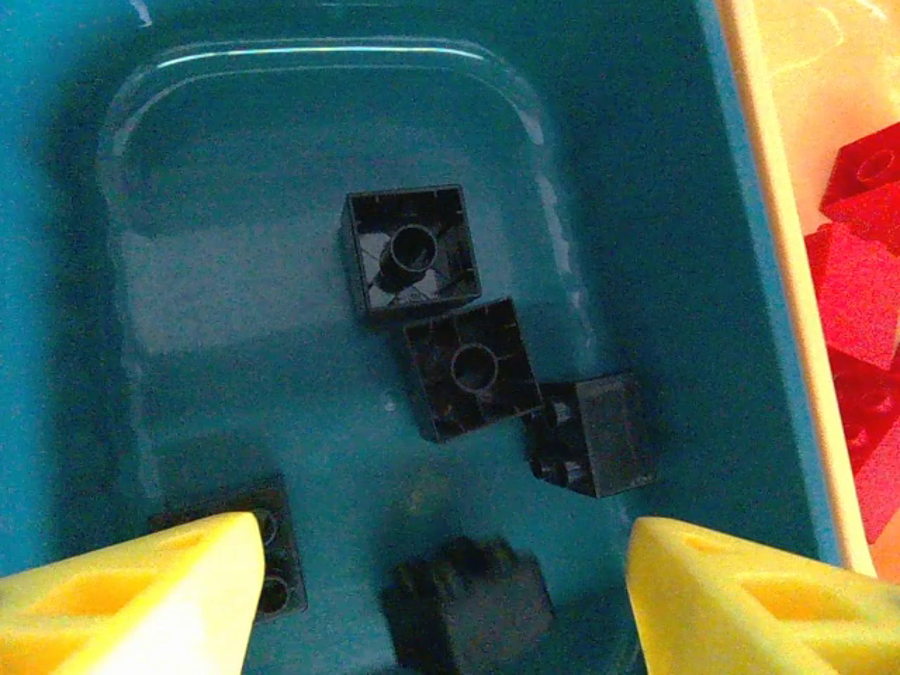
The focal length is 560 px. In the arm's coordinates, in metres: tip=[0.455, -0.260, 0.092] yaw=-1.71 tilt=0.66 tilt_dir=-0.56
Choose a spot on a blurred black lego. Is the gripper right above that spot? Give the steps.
Blurred black lego: at (464, 608)
Spot straight below the gripper: (372, 493)
Error right in the picture ≈ 0.014 m
Error up in the picture ≈ -0.021 m
Picture right, in the arm's axes = (cos(yaw), sin(yaw)) = (cos(-1.71), sin(-1.71)) = (-0.139, -0.990)
Picture up, in the arm's axes = (-sin(yaw), cos(yaw)) = (0.990, -0.139)
Move = error right × picture right + error up × picture up = 0.014 × (-0.139, -0.990) + (-0.021) × (0.990, -0.139) = (-0.023, -0.011) m
New position = tip + move = (0.455, -0.260) + (-0.023, -0.011) = (0.432, -0.271) m
Distance to move = √((-0.023)² + (-0.011)²) = 0.025 m
Lined up (within 0.02 m)? 0.025 ≥ 0.02, so no
